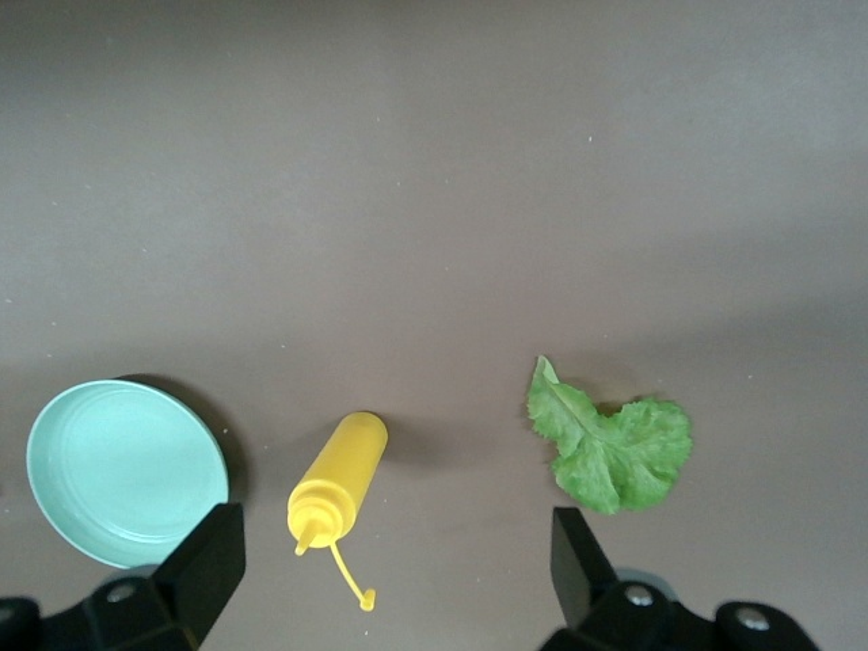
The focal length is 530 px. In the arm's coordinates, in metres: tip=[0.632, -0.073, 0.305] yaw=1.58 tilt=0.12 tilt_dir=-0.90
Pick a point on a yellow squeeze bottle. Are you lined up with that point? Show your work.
Yellow squeeze bottle: pixel (327, 498)
Spot straight below the gripper: (453, 331)
Gap right in the picture ≈ -0.078 m
Gap up in the picture ≈ -0.088 m
Picture right, in the arm's axes = (cos(yaw), sin(yaw)) = (cos(1.58), sin(1.58)) = (-0.009, 1.000)
Picture up, in the arm's axes = (-sin(yaw), cos(yaw)) = (-1.000, -0.009)
Move = gap right × picture right + gap up × picture up = -0.078 × (-0.009, 1.000) + (-0.088) × (-1.000, -0.009) = (0.089, -0.077) m
Goal = tip + move = (0.632, -0.073) + (0.089, -0.077) = (0.721, -0.150) m
Length of the move = √(0.089² + (-0.077)²) = 0.118 m
Lined up (within 0.02 m)? 0.118 ≥ 0.02, so no
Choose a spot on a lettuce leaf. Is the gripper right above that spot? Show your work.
Lettuce leaf: pixel (619, 461)
Spot straight below the gripper: (453, 331)
Gap right in the picture ≈ 0.150 m
Gap up in the picture ≈ -0.118 m
Picture right, in the arm's axes = (cos(yaw), sin(yaw)) = (cos(1.58), sin(1.58)) = (-0.009, 1.000)
Picture up, in the arm's axes = (-sin(yaw), cos(yaw)) = (-1.000, -0.009)
Move = gap right × picture right + gap up × picture up = 0.150 × (-0.009, 1.000) + (-0.118) × (-1.000, -0.009) = (0.117, 0.151) m
Goal = tip + move = (0.632, -0.073) + (0.117, 0.151) = (0.749, 0.078) m
Length of the move = √(0.117² + 0.151²) = 0.191 m
Lined up (within 0.02 m)? 0.191 ≥ 0.02, so no
